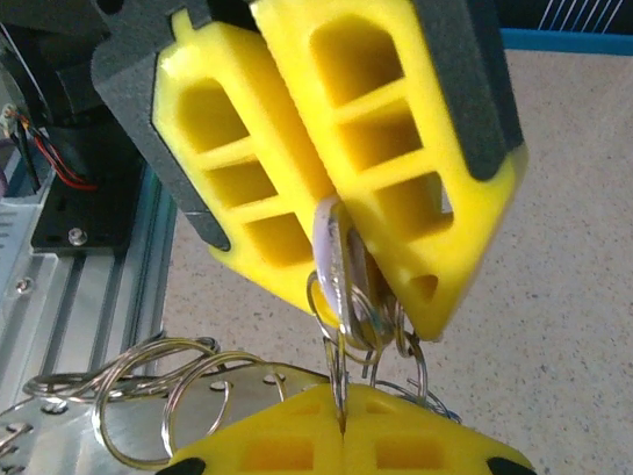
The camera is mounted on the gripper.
pixel <553, 258> depth (from camera) (m): 0.395
pixel <534, 419> depth value (m): 0.306
pixel <27, 238> z-depth (m): 0.368
true distance pixel <27, 238> to pixel <378, 95> (m): 0.388
pixel <534, 419> to pixel <432, 251> straight line (m): 0.298
depth of pixel <280, 116> (m): 0.068
estimated depth of pixel <378, 95> (m): 0.061
